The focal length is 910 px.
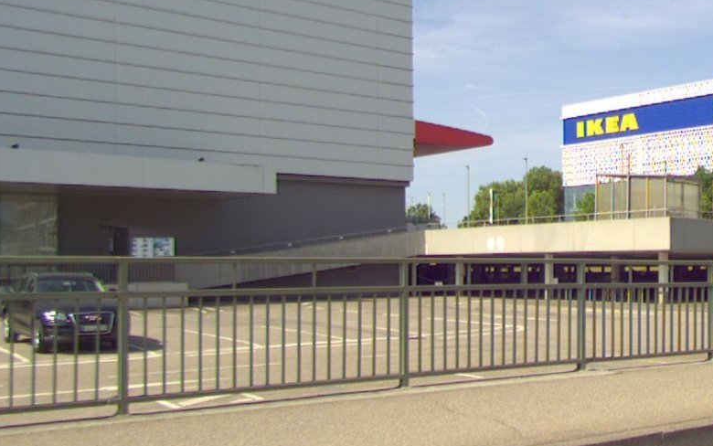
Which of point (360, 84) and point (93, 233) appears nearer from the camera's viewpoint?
point (93, 233)

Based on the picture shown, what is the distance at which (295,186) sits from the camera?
47.6 meters

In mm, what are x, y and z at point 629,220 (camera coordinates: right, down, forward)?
(11209, -128, 36174)

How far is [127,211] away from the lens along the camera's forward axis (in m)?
43.3

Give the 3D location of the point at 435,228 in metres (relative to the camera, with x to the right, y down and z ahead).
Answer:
(4.59, 0.29, 51.86)

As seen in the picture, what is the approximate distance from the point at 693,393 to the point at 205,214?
38.4m

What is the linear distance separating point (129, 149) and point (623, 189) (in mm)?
21706

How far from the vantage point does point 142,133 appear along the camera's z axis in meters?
43.0

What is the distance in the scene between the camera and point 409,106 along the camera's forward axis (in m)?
50.4

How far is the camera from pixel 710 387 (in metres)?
8.27

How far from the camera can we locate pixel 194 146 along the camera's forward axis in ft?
145

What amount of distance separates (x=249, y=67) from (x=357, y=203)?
346 inches

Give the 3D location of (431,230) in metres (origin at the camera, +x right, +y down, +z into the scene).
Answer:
(4.05, 0.41, 48.17)

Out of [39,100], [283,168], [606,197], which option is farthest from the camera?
[283,168]

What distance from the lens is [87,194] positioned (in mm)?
42457

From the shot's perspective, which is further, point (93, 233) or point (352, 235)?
point (352, 235)

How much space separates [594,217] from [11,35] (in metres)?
25.0

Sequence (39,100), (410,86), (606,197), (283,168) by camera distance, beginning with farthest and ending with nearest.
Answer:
(410,86)
(283,168)
(39,100)
(606,197)

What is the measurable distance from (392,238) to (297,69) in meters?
9.45

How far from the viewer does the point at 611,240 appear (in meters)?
37.0

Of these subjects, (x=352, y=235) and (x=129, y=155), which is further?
(x=352, y=235)

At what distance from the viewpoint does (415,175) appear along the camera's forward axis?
50.4 metres

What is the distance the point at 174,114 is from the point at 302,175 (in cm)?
679
